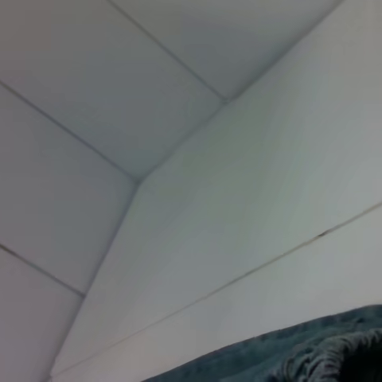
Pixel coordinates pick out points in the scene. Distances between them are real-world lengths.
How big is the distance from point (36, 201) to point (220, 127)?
43.5cm

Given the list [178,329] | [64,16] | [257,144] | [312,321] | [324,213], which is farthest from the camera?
[64,16]

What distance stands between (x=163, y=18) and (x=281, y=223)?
510 millimetres

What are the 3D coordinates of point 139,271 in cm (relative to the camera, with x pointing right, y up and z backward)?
(-9.3, -14.7, -88.0)

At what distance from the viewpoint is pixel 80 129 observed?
1.128m

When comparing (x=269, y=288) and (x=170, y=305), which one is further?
(x=170, y=305)

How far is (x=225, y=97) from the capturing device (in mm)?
973

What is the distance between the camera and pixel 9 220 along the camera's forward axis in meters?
1.016

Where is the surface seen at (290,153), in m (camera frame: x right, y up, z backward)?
(0.132, 0.049, -0.636)

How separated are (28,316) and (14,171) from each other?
12.25 inches

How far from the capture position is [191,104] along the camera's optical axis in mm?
1005

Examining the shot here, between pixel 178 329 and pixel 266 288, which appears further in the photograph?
pixel 178 329

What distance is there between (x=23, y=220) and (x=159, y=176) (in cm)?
31.6

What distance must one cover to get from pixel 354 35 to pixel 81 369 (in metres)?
0.685

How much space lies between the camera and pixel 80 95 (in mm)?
1056

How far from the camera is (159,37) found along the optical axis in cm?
91.5

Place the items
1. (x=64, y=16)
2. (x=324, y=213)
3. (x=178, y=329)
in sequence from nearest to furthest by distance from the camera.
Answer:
(x=324, y=213) → (x=178, y=329) → (x=64, y=16)

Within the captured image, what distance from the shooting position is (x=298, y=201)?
1.782 feet

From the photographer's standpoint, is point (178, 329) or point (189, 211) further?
point (189, 211)

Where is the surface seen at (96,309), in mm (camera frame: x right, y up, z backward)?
(-185, -234, -960)

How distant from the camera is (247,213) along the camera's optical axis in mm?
638

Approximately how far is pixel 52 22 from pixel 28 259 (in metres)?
0.474

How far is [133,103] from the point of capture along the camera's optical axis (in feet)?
3.405
